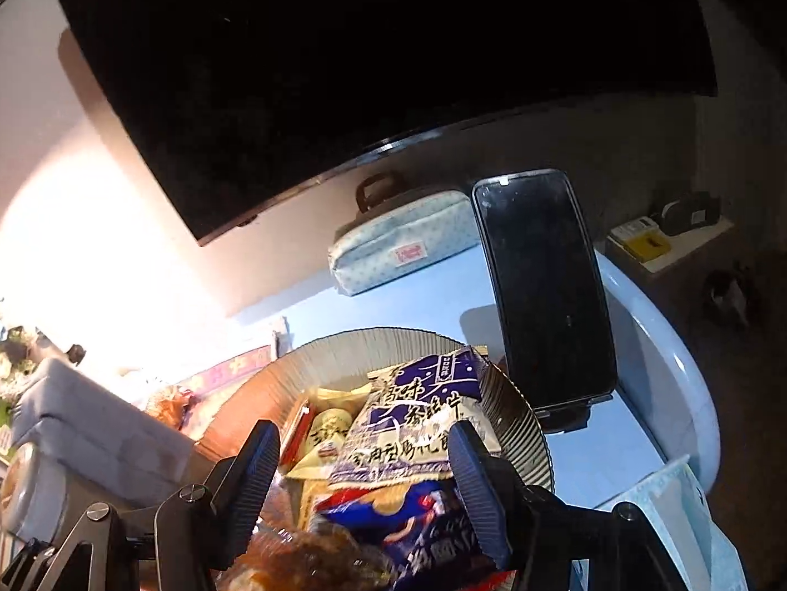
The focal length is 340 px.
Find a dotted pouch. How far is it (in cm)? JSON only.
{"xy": [402, 240], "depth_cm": 39.3}
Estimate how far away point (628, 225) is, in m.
0.515
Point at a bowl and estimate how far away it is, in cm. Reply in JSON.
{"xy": [363, 340], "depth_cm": 28.5}
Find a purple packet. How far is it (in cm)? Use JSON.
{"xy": [413, 418], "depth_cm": 19.5}
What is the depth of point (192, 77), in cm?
22.3
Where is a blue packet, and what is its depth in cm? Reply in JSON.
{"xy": [418, 535], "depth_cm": 14.4}
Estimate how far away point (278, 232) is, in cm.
46.0
